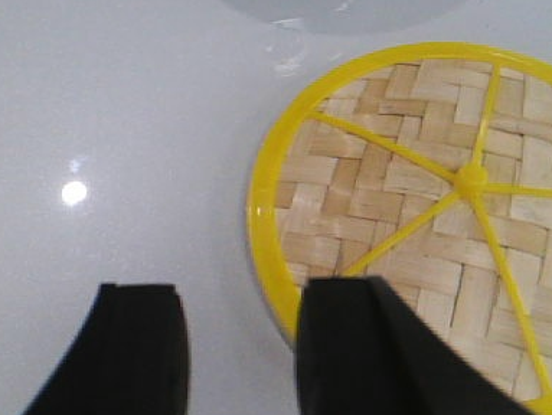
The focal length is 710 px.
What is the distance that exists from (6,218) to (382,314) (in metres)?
0.34

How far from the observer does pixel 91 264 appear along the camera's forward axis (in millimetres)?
387

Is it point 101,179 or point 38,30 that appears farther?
point 38,30

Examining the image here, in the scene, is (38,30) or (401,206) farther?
(38,30)

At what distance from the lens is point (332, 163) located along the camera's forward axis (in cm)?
38.2

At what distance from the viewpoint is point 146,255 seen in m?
0.39

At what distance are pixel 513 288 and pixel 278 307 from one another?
110mm

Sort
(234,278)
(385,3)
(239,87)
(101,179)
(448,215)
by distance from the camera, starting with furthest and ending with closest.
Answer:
(385,3), (239,87), (101,179), (234,278), (448,215)

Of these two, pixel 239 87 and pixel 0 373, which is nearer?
pixel 0 373

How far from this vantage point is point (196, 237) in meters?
0.40

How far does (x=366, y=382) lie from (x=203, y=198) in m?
0.32

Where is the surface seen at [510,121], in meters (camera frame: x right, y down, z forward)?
(0.125, -0.046, 0.386)

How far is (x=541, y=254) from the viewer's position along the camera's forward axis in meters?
0.35

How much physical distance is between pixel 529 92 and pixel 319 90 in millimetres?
116

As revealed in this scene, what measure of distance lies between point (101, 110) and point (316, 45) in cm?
14.4

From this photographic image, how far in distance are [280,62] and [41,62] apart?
15.7 centimetres

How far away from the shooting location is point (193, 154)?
419mm

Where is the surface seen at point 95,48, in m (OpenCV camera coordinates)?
(-0.119, -0.105, 0.456)

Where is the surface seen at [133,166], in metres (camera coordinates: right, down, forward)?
(-0.084, -0.024, 0.416)

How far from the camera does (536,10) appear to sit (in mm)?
466

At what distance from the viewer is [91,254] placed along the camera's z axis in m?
0.39

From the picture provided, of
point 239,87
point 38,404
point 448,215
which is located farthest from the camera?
point 239,87

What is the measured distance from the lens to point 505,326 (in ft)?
1.12
